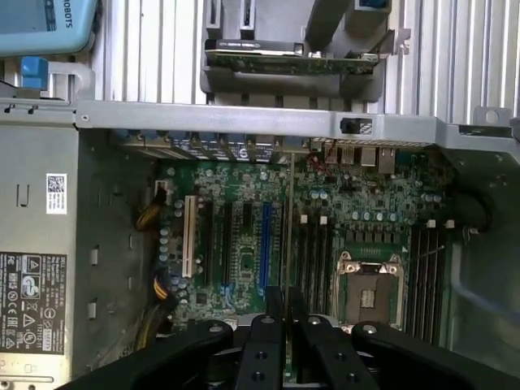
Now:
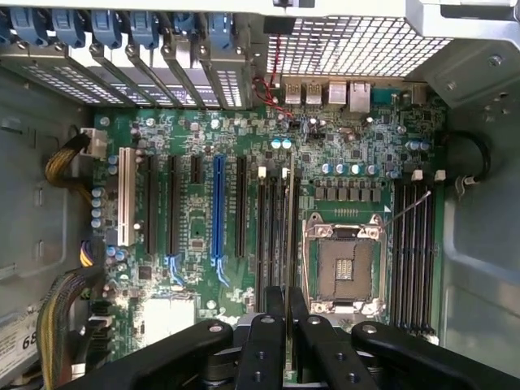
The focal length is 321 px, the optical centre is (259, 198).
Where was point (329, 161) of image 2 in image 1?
[357, 208]
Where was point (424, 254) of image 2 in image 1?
[434, 288]
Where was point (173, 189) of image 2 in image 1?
[228, 230]
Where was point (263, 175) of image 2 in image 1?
[305, 222]
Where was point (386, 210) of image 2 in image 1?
[404, 250]
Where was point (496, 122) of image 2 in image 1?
[497, 188]
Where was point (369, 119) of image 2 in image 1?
[392, 176]
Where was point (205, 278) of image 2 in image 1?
[252, 303]
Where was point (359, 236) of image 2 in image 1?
[381, 271]
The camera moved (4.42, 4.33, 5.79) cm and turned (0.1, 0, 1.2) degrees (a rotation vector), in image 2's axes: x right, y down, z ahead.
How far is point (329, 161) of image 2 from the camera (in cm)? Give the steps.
In image 1: (357, 208)
Lens distortion: small
Without the rotation = (357, 208) rotated by (-0.1, 0, -1.2) degrees = (357, 207)
Disparity in y = 207 - 161 = 46 px
Pixels from centre = 207 - 198 = 9 px
Depth = (focal length * move down - pixels from centre * move ahead) / disparity = (321 * 4.33 - 9 * 5.79) / 46 = (1389.93 - 52.11) / 46 = 1337.82 / 46 = 29.1 cm
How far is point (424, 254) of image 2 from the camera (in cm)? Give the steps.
In image 1: (434, 288)
Lens distortion: small
Without the rotation = (434, 288) rotated by (-0.1, 0, -1.2) degrees = (436, 285)
Disparity in y = 285 - 254 = 31 px
Pixels from centre = 285 - 198 = 87 px
Depth = (focal length * move down - pixels from centre * move ahead) / disparity = (321 * 4.33 - 87 * 5.79) / 31 = (1389.93 - 503.73) / 31 = 886.2 / 31 = 28.6 cm
